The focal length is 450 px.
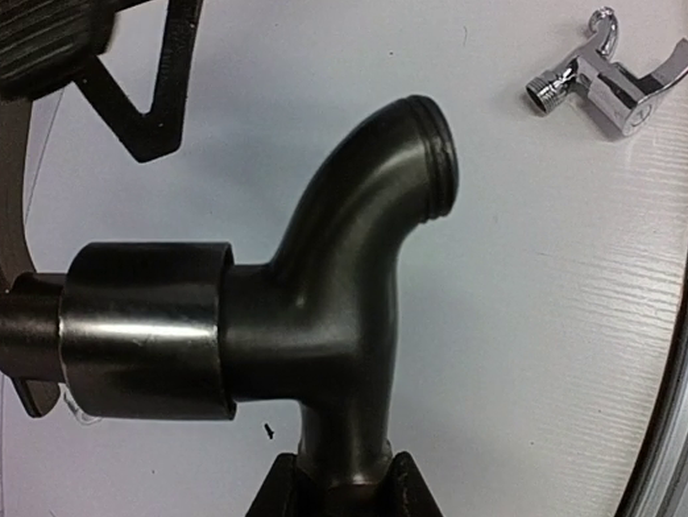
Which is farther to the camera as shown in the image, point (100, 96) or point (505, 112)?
point (505, 112)

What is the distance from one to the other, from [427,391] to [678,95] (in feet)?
0.736

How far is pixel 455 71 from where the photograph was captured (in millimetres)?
260

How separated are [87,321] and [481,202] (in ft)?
0.720

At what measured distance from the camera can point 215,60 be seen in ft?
1.198

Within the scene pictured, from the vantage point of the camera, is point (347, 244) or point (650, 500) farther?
point (650, 500)

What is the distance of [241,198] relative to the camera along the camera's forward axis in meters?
0.325

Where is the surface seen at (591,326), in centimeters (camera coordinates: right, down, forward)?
(12.8, 3.6, 20.8)

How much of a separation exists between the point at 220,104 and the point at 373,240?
1.093 ft

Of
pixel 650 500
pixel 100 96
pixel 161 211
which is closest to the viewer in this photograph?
pixel 100 96

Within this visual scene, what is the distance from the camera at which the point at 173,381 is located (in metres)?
0.064

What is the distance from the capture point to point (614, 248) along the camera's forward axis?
0.206m

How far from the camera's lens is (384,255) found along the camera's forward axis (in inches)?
2.51

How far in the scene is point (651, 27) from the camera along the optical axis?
203 millimetres

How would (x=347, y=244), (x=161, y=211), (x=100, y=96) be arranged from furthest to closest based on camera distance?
1. (x=161, y=211)
2. (x=100, y=96)
3. (x=347, y=244)

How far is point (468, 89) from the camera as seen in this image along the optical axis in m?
0.254

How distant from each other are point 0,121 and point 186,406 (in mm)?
68

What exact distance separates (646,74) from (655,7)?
0.053 meters

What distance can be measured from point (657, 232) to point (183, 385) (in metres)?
0.232

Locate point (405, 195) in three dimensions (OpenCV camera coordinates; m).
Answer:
(0.008, -0.009, 0.061)

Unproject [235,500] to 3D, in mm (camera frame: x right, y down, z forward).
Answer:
(-81, 180, 296)

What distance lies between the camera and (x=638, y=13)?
0.678ft

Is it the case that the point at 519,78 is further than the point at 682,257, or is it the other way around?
the point at 519,78
